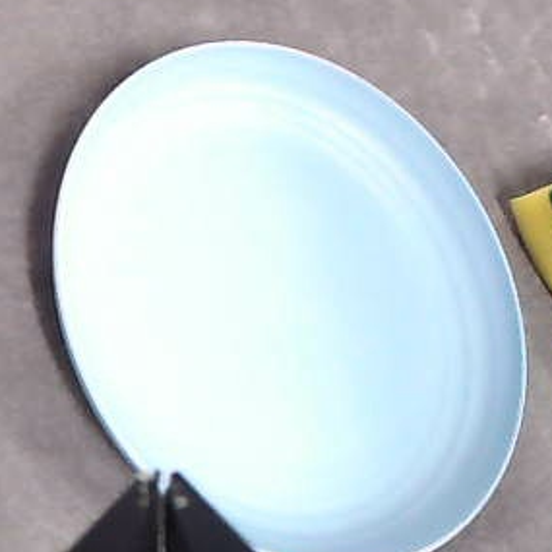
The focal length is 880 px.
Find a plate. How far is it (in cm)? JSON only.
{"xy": [291, 314], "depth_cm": 34.1}
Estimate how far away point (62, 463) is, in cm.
28.7
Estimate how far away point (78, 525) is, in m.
0.28
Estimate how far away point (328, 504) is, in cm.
31.7
